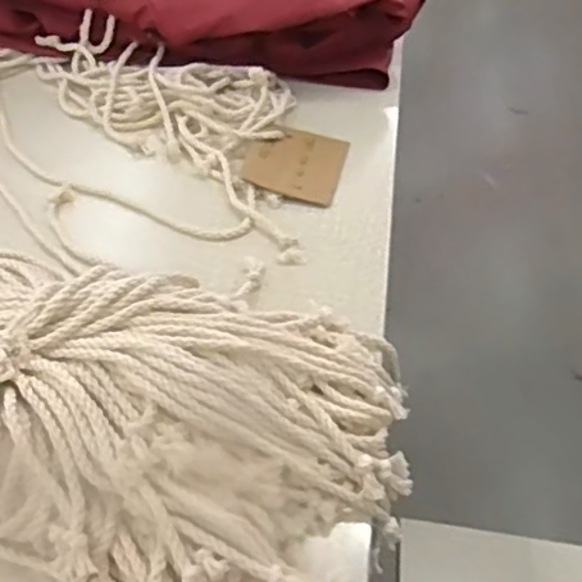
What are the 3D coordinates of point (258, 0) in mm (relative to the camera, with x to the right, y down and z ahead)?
(-37, -302, 767)

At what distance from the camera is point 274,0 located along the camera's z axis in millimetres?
762

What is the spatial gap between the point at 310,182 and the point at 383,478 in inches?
12.76

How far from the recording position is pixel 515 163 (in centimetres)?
212.8

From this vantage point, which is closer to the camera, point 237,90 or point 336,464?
point 336,464

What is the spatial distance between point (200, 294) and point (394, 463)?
0.174 metres

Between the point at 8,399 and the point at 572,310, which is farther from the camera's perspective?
the point at 572,310

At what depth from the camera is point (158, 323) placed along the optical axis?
0.469m

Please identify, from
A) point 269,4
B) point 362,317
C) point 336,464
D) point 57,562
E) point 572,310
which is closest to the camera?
point 57,562

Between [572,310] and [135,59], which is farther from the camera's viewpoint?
[572,310]

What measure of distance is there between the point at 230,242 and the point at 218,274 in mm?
43

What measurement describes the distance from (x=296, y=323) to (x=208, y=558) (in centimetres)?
19.6

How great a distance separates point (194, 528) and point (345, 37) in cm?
58.1

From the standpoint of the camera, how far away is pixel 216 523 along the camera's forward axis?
0.395 meters

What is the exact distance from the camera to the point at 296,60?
807mm

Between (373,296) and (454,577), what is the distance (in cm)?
31.6

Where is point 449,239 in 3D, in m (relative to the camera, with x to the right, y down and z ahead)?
(0.387, -0.127, 1.859)

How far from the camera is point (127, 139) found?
733 millimetres

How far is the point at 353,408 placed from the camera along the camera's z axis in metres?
0.475

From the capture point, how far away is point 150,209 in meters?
0.666

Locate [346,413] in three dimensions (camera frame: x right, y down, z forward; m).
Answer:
(0.035, 0.080, 0.471)

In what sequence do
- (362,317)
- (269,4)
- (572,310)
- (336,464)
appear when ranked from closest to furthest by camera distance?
(336,464) → (362,317) → (269,4) → (572,310)

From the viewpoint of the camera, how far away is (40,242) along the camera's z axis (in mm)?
617
